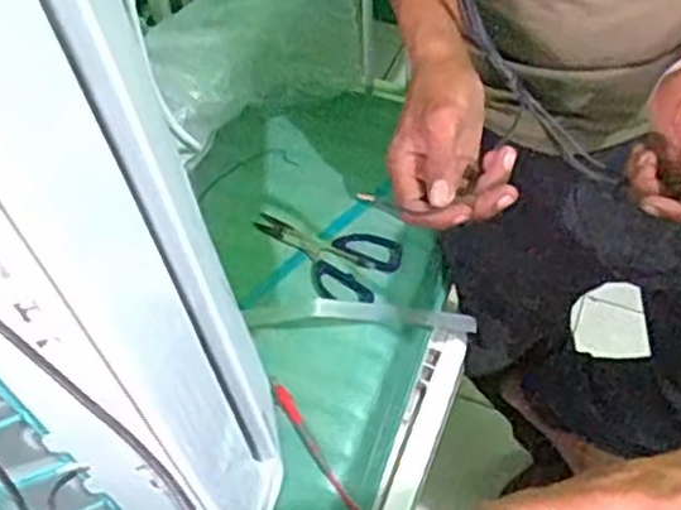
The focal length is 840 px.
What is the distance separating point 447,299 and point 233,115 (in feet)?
1.110

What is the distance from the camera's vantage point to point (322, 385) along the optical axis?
2.858ft

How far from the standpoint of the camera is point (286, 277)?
3.056 ft

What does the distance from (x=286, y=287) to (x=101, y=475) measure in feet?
1.304

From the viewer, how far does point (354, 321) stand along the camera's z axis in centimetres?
89.1

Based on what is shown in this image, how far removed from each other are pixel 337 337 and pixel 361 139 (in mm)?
295

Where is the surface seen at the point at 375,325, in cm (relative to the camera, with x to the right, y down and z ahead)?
(3.8, 7.5, 89.6)

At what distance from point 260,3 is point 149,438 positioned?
2.111 ft

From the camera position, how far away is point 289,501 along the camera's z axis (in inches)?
31.97

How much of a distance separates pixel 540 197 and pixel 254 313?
1.063ft

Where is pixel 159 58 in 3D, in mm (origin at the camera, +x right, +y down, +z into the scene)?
(-213, -231, 986)

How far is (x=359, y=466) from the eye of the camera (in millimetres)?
842

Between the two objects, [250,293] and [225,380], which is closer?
[225,380]

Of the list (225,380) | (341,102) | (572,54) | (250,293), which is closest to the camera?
(225,380)

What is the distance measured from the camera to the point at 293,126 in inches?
40.82

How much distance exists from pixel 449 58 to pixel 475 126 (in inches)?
2.25

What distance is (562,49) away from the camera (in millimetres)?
725

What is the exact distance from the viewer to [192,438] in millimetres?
563

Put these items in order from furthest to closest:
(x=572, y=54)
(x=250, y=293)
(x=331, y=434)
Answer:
(x=250, y=293) → (x=331, y=434) → (x=572, y=54)

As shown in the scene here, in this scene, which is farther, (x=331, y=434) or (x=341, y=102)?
(x=341, y=102)

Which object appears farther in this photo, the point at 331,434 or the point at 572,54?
the point at 331,434

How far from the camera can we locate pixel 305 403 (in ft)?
2.827

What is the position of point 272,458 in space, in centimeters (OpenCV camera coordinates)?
(-6.4, 19.0, 78.3)
